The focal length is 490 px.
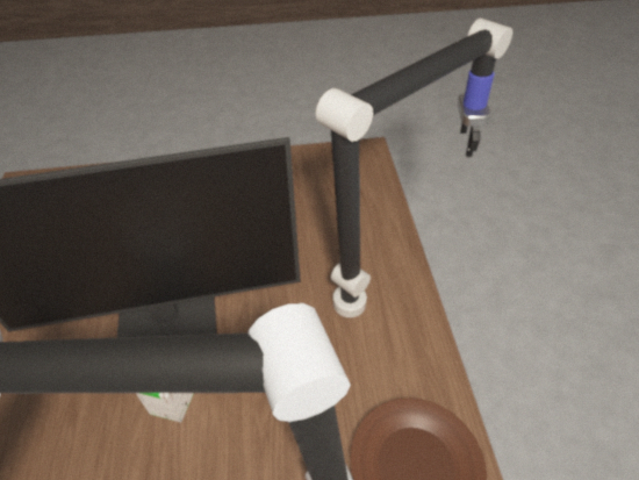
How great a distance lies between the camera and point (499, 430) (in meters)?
1.674

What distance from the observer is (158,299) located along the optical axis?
1.015 meters

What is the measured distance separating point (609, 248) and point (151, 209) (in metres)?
2.068

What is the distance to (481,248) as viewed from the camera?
2.207m

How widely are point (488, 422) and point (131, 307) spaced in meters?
1.271

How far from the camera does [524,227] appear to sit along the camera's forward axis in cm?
228.6

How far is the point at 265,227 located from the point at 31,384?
526 mm

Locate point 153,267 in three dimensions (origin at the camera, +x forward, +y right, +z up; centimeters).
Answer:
(94.1, -32.2, -5.4)

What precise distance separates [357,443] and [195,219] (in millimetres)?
504

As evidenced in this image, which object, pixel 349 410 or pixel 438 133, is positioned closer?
pixel 349 410

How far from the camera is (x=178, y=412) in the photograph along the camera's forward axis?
0.927 metres

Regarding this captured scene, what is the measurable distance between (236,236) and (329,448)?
0.489m

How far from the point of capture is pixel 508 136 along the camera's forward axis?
8.981 ft

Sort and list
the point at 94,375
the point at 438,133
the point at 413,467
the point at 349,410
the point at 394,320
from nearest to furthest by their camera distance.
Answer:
the point at 94,375 < the point at 413,467 < the point at 349,410 < the point at 394,320 < the point at 438,133

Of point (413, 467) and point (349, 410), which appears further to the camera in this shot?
point (349, 410)

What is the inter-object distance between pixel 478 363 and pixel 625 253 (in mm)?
899

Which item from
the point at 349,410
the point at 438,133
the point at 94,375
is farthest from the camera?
the point at 438,133

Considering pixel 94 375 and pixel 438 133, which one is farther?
pixel 438 133

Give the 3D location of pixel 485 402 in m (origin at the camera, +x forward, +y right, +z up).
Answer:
(1.738, 0.575, -0.566)

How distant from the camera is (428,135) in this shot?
9.054 ft

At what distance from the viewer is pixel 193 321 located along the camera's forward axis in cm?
109.2

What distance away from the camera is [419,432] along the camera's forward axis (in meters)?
0.932

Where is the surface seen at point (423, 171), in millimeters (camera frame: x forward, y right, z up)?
(2557, 536, 355)
